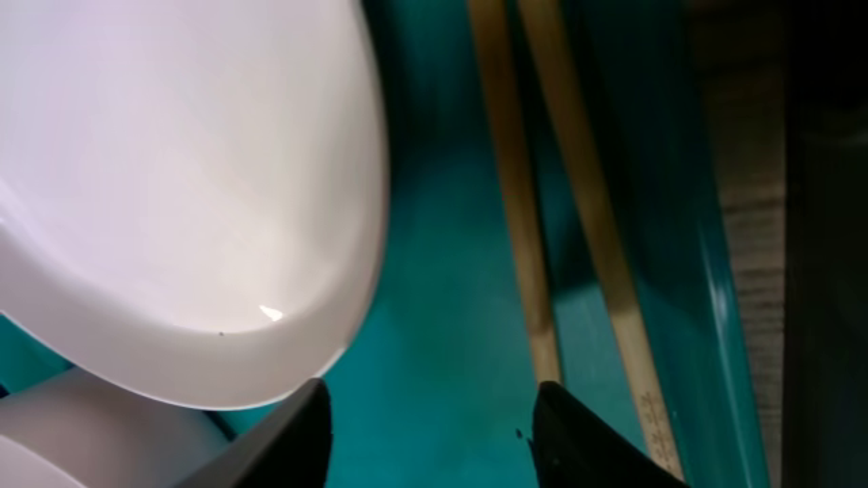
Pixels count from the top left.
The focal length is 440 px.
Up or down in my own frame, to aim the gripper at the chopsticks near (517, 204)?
up
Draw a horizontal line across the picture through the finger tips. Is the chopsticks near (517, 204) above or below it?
above
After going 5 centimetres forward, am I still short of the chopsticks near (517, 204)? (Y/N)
N
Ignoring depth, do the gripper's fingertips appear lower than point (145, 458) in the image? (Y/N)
N
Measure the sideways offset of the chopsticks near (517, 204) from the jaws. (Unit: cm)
2.1 centimetres to the right
